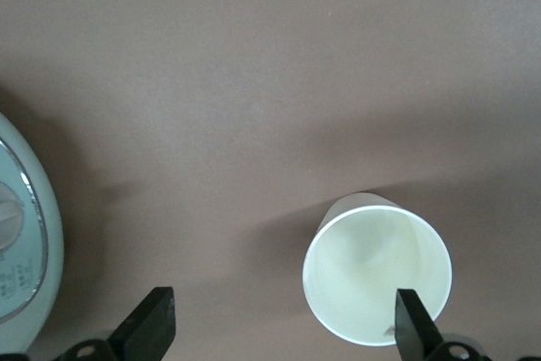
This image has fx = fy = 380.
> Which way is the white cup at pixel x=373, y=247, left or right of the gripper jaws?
right
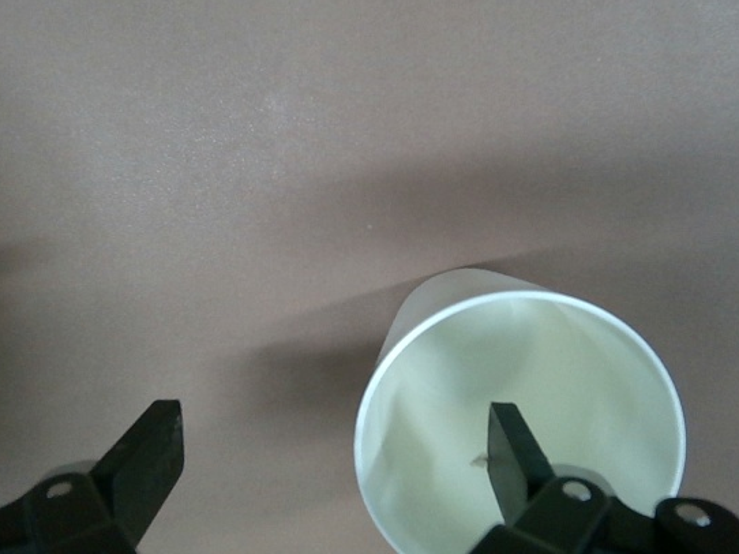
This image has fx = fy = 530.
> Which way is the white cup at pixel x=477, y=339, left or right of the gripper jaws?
right
